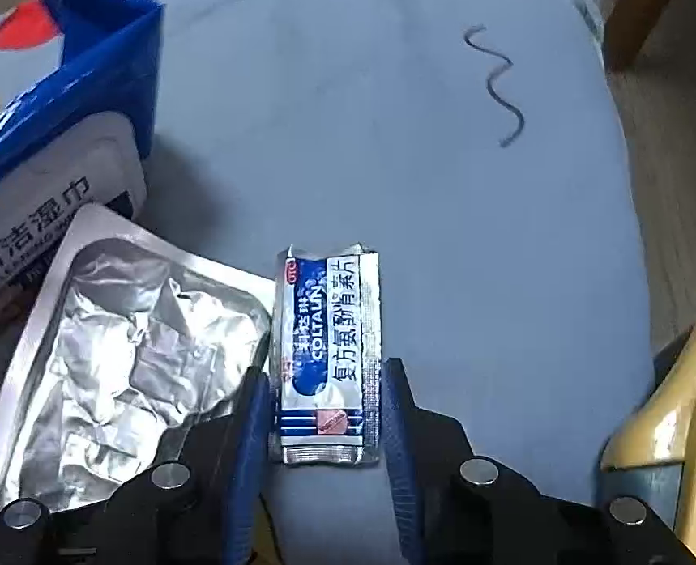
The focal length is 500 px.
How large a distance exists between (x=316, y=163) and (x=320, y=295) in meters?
0.05

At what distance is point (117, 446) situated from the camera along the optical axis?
103 mm

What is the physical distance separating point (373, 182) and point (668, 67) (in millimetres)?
524

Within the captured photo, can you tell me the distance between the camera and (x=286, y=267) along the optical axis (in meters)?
0.14

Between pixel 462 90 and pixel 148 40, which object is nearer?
pixel 148 40

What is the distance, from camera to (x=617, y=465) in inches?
3.77

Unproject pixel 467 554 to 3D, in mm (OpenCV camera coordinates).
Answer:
(18, 42, 67)

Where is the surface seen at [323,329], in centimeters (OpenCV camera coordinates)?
(-0.6, 1.2, 12.7)

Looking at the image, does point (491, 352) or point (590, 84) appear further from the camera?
point (590, 84)

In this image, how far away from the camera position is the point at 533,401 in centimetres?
11.9

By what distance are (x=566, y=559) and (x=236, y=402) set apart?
75 mm

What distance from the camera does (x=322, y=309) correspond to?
0.13 m

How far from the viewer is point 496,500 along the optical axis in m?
0.07

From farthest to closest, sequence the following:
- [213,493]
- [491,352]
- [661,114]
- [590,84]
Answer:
[661,114] → [590,84] → [491,352] → [213,493]

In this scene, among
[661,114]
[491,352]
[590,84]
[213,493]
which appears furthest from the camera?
[661,114]

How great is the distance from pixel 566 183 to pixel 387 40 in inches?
3.37

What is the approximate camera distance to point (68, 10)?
95 millimetres

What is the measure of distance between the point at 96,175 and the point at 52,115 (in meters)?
0.03

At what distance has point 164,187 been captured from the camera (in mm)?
162

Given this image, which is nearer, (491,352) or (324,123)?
(491,352)

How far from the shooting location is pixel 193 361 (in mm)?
119

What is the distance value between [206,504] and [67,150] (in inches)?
3.30

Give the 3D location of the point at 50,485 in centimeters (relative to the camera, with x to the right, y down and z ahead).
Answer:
(-6.8, 4.8, 9.3)
